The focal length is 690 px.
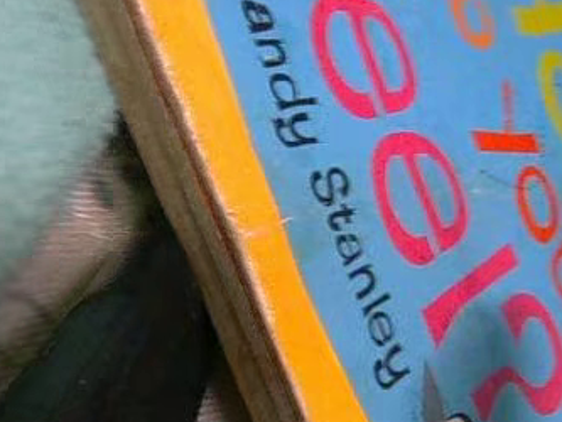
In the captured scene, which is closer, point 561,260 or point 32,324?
point 32,324

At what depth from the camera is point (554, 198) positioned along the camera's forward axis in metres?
0.14

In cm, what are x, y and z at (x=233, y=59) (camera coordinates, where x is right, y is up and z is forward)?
(-0.6, 1.9, 8.9)

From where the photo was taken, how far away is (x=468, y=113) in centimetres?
12.8

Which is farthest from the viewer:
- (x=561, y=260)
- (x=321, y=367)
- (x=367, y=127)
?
(x=561, y=260)

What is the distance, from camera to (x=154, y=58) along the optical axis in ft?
0.27

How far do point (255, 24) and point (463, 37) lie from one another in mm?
58

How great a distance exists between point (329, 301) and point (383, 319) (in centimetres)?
1.0

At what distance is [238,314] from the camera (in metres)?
0.08

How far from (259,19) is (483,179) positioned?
2.16 inches

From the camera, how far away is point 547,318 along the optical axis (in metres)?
0.13

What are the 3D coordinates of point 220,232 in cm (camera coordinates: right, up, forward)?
(-0.7, -0.2, 8.1)

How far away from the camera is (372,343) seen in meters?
0.09

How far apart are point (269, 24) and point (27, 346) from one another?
50 millimetres

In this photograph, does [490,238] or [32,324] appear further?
[490,238]

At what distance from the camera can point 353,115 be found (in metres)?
0.10

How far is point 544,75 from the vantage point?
15.9cm

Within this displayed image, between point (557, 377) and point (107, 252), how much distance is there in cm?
8.4

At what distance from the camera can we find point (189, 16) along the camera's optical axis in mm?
86

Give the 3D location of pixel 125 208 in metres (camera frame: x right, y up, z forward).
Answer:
(-0.020, 0.000, 0.094)

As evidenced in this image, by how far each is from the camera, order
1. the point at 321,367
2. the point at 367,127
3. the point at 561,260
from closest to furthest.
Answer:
the point at 321,367 → the point at 367,127 → the point at 561,260

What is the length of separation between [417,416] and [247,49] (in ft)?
0.18
